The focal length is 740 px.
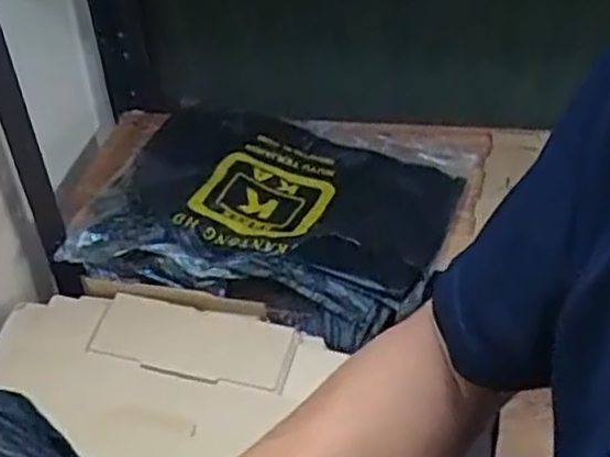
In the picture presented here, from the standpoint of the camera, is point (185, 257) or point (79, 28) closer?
point (185, 257)

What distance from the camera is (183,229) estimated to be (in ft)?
2.684

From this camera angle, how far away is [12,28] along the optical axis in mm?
878

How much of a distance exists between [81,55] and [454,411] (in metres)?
0.829

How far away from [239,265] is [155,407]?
0.174m

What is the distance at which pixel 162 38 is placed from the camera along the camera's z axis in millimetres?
1107

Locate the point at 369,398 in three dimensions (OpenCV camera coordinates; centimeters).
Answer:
(3.2, 8.3, 35.8)

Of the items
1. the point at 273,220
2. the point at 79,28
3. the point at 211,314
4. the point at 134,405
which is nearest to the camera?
the point at 134,405

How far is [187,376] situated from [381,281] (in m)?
0.224

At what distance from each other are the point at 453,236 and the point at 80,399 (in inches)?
17.00

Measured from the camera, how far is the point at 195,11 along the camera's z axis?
1.065 metres

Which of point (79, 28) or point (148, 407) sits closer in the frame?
point (148, 407)

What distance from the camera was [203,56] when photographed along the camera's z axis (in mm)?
1218

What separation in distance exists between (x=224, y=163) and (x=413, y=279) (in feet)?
0.942

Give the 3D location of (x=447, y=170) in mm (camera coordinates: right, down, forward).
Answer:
(181, -73, 929)

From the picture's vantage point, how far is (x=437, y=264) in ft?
2.623

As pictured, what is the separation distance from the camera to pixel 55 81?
3.397ft

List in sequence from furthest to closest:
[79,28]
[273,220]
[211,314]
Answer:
[79,28] > [273,220] > [211,314]

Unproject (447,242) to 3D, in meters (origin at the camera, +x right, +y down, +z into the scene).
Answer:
(0.161, 0.015, 0.826)

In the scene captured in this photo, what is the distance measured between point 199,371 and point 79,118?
1.847 feet

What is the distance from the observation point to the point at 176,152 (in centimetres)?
92.4

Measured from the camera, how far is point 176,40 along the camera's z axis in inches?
44.25

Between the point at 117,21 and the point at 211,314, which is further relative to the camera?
the point at 117,21
